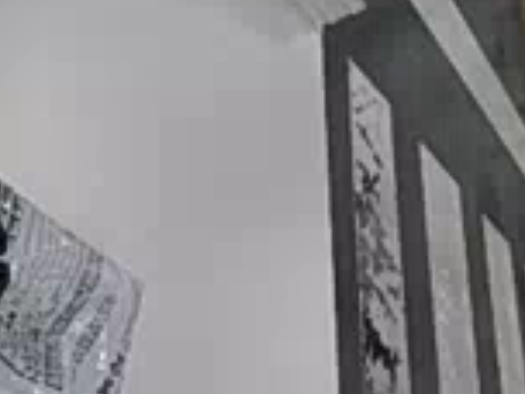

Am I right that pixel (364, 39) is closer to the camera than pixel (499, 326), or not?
yep
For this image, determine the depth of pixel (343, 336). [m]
roughly 2.31 m
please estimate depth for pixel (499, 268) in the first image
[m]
roughly 4.25 m
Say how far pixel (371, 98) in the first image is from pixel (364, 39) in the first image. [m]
roughly 0.26 m
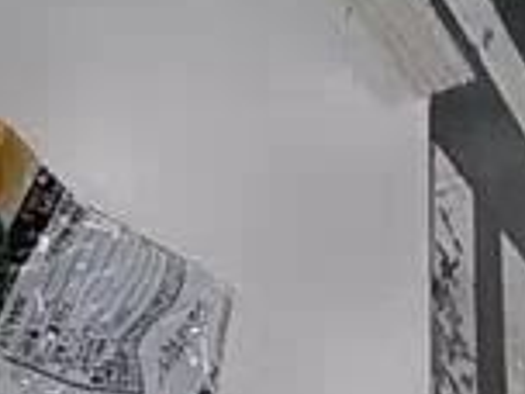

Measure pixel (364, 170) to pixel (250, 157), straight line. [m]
roughly 0.14 m
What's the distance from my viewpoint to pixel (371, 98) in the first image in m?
roughly 3.03 m
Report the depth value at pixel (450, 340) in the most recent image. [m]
roughly 2.62 m
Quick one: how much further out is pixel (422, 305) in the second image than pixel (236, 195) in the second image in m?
roughly 0.17 m
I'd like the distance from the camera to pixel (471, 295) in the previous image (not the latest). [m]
roughly 3.62 m
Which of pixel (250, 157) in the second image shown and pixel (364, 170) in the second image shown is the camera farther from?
pixel (364, 170) in the second image shown
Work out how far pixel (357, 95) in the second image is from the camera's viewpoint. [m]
roughly 0.55 m
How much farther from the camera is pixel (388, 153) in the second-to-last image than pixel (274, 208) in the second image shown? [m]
2.63 m
